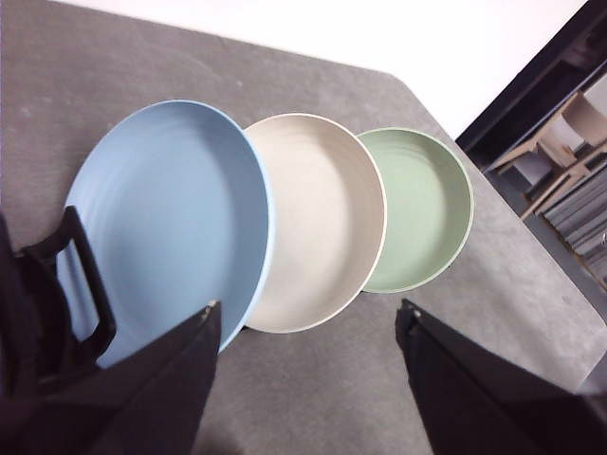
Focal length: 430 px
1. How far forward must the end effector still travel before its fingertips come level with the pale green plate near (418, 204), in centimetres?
37.8
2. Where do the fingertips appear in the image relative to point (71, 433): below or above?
Above
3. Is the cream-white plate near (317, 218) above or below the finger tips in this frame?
Above
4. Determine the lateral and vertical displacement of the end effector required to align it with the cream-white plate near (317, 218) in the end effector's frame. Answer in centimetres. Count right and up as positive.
(0.6, -6.0)
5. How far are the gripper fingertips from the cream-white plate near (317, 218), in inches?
10.6
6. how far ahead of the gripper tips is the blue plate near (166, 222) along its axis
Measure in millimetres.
211
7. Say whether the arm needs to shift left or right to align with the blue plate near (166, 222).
left
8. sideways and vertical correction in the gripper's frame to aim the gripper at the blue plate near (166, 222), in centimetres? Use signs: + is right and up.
(-11.5, -4.5)
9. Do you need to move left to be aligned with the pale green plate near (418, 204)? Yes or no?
No
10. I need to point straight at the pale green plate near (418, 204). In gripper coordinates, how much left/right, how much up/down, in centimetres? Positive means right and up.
(12.9, -8.2)
